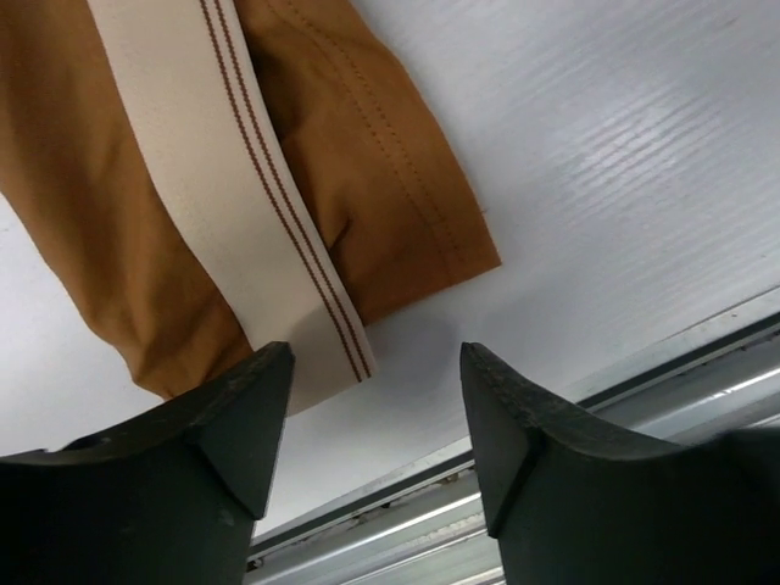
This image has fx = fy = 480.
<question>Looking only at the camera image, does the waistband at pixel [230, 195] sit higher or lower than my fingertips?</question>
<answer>In the camera image, the waistband at pixel [230, 195] appears higher than the fingertips.</answer>
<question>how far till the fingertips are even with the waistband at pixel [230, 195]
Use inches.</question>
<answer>Roughly 1.0 inches.</answer>
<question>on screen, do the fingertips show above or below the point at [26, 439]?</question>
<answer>In the image, the fingertips are above the point at [26, 439].</answer>
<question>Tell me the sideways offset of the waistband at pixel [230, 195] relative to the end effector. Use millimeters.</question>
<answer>Just about 39 millimeters to the left.</answer>
